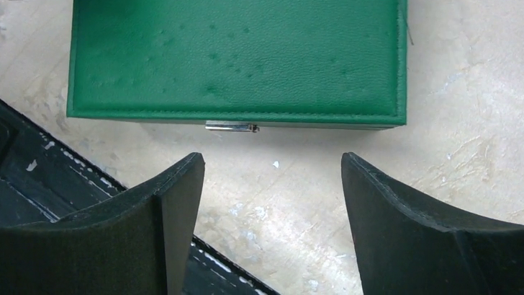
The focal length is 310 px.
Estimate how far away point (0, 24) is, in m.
0.337
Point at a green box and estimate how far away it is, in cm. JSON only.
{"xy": [253, 35], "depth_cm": 20.2}
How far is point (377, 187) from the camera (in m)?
0.099
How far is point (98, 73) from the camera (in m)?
0.214
